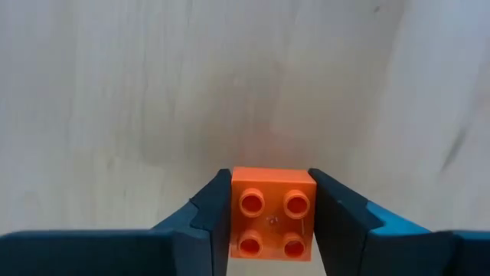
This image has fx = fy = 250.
Distance from the claw tips to the small square four-stud orange brick is estimated at 2.2 cm.
